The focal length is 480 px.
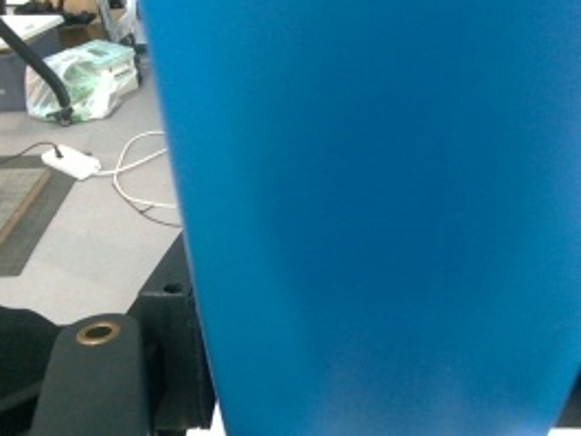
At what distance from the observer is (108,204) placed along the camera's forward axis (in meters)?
1.712

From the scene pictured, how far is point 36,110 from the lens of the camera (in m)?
2.501

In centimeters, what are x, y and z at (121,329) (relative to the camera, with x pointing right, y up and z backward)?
(-2.6, -1.7, -7.5)

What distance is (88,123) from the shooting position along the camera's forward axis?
2371 millimetres

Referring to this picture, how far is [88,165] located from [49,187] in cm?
18.0

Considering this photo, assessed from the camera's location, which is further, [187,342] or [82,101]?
[82,101]

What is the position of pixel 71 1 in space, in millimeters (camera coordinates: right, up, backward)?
(-1515, 1505, -3351)

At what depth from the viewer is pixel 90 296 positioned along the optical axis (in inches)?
52.52

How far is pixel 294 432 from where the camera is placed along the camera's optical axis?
6.9cm

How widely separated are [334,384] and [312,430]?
0.036 ft

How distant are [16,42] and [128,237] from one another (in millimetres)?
1364

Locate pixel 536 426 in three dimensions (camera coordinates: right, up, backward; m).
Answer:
(0.038, -0.032, -0.072)

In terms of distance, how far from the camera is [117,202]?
1.713 metres

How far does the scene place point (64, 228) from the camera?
1.616 metres

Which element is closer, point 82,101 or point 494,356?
point 494,356

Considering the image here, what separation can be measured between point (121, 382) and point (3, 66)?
2.923m

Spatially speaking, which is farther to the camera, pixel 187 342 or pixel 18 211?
pixel 18 211

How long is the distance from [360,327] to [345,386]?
1.1cm

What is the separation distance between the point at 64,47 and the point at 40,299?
7.641 ft

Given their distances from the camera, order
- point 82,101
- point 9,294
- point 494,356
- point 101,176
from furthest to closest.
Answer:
point 82,101 → point 101,176 → point 9,294 → point 494,356

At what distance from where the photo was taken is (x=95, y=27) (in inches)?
126.06

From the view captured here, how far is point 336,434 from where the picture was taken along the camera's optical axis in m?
0.068

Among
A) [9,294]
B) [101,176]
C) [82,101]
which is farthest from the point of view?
[82,101]
